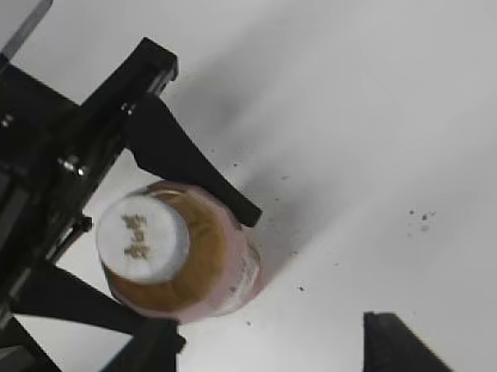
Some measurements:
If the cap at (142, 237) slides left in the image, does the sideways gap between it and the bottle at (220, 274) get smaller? no
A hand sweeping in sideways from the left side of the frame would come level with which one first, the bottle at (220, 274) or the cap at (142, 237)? the cap
